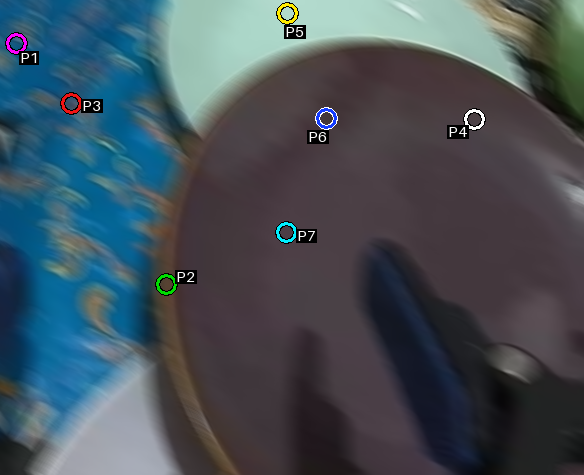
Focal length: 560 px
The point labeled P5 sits 9.9 inches from the camera.
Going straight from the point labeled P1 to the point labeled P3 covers 3.3 inches.
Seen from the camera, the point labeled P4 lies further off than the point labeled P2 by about 3.0 inches.
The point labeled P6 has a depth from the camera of 7.3 inches.
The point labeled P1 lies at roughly 9.5 inches from the camera.
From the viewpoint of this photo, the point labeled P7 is 6.6 inches away.
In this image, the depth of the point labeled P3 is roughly 7.7 inches.
